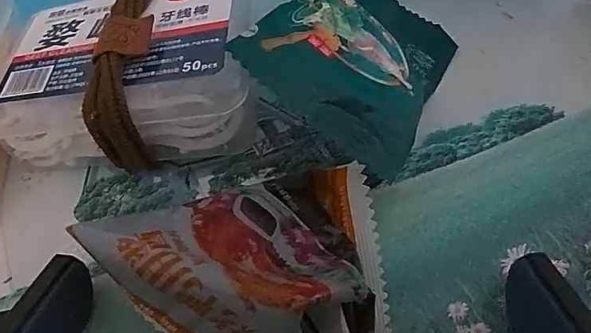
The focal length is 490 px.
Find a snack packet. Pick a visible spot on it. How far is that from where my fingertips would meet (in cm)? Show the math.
Where the fingertips would meet: at (294, 247), depth ≈ 13.1 cm
Snack packet: at (357, 65), depth ≈ 12.7 cm
Ahead = object depth − fingertip depth = 12.7 − 13.1 = -0.4 cm
Right of the fingertips ≈ 1.7 cm
Down from the fingertips ≈ -4.9 cm
Distance = √(ahead² + right² + down²) = √((-0.4)² + 1.7² + (-4.9)²) = 5.2 cm
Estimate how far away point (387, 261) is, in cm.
11.8
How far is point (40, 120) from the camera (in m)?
0.12
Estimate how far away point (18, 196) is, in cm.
12.9
